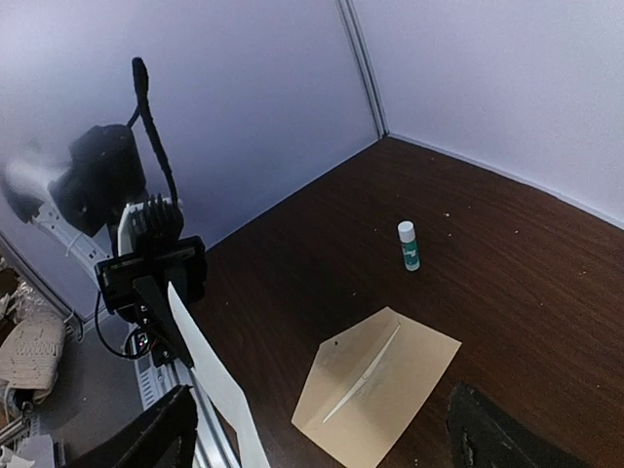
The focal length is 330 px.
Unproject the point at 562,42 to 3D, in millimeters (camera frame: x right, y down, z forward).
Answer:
(400, -308, 373)

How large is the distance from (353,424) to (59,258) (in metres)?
0.724

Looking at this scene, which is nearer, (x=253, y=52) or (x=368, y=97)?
(x=253, y=52)

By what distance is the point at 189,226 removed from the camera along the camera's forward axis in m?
0.769

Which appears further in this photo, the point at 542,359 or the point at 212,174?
the point at 212,174

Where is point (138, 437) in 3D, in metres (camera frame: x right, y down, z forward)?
(-0.042, 0.049, 0.060)

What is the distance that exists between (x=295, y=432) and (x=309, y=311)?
202 mm

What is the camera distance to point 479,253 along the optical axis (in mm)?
502

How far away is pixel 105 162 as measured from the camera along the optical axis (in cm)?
23.5

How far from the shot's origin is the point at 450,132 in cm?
73.0

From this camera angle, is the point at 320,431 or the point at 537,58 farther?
the point at 537,58

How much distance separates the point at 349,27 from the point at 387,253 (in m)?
0.612

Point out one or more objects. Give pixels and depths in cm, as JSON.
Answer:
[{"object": "glue stick", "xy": [409, 244], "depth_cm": 48.9}]

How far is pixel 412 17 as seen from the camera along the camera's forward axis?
606mm

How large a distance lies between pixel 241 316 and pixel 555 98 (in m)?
0.688

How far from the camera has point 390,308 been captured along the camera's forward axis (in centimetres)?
48.5

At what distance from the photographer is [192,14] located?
0.568 metres

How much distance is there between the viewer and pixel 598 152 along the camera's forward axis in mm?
421
